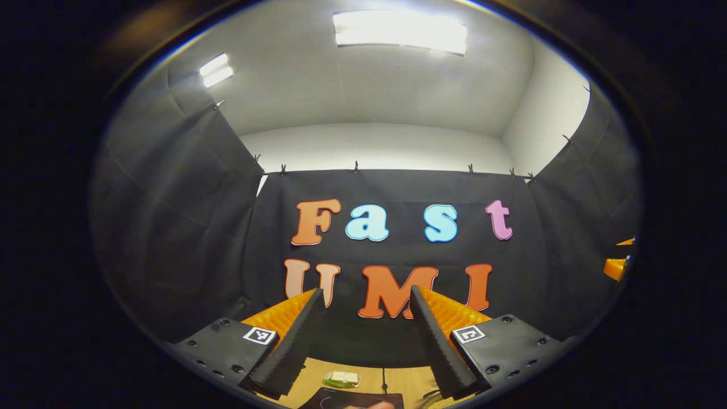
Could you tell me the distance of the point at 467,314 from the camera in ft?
0.26

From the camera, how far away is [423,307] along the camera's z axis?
0.330 ft

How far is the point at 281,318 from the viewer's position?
8.5 centimetres

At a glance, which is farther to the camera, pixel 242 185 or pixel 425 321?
pixel 242 185

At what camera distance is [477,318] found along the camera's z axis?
7.1cm

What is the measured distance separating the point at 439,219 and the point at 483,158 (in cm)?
171.8

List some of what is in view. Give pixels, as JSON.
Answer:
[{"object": "dish", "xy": [341, 379]}, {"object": "dark flat slab", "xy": [352, 400]}]

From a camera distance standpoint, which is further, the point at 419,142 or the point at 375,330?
the point at 419,142

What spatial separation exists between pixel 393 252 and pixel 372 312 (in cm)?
33.0

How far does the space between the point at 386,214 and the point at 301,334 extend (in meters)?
0.81

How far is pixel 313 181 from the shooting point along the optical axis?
41.08 inches

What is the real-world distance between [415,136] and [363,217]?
5.667ft

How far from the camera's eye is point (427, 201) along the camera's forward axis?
87.0 cm

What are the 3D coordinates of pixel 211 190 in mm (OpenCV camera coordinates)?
(-718, -84, 635)

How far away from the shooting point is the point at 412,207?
0.87 m

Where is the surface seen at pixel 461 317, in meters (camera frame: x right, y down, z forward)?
(0.060, 0.077, 0.078)

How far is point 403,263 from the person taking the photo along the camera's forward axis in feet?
2.47
